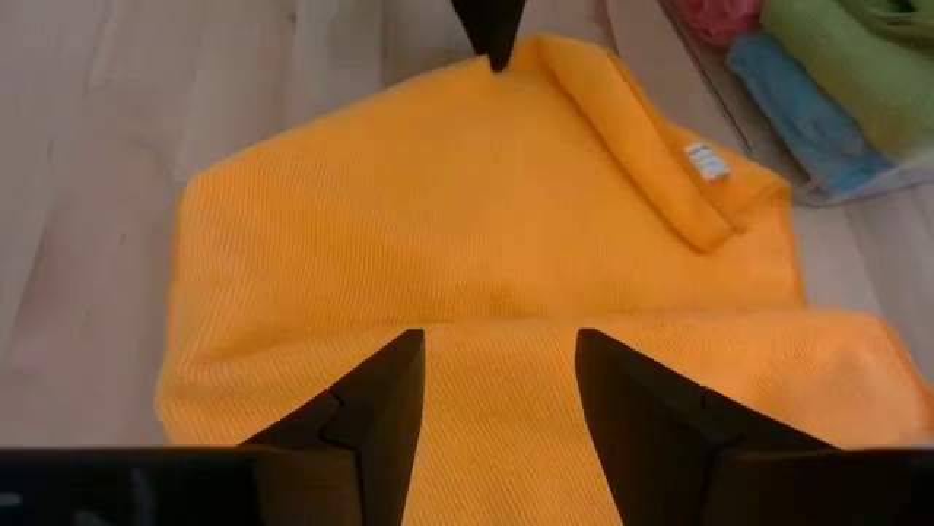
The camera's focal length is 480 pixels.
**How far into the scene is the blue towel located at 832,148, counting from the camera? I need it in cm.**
24 cm

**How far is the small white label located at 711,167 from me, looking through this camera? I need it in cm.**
23 cm

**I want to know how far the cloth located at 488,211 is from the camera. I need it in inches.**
9 in

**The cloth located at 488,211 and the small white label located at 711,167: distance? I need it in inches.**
4 in

